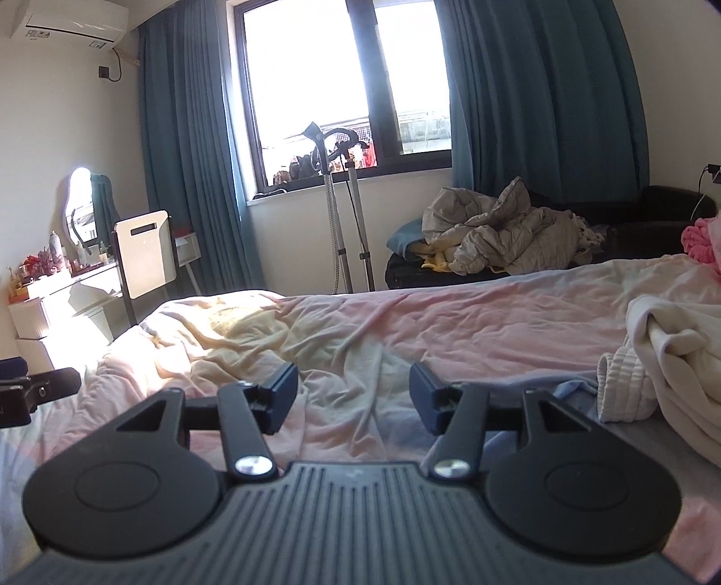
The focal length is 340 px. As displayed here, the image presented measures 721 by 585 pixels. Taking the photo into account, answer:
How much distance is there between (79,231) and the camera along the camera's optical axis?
1291 millimetres

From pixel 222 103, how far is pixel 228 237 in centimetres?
80.1

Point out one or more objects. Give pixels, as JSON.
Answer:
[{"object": "cream garment", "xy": [666, 356]}]

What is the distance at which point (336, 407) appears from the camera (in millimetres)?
365

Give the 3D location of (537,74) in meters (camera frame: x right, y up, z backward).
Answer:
(0.936, 1.100, -1.266)

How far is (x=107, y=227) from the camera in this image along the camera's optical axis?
149.0cm

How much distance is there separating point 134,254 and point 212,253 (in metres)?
0.696

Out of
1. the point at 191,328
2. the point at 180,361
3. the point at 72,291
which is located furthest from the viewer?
the point at 72,291

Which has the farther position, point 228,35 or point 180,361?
point 228,35

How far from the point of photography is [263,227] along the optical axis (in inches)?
74.87

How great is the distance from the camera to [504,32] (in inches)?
48.01

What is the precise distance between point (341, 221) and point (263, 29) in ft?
4.756

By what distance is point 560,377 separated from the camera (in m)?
0.321

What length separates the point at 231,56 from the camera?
1.627 m

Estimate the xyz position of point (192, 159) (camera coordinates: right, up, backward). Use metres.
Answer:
(-0.964, 0.779, -1.743)

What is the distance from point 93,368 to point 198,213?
1569mm

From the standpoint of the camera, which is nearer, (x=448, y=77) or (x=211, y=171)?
(x=448, y=77)

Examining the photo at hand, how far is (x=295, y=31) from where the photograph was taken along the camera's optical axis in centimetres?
163.6
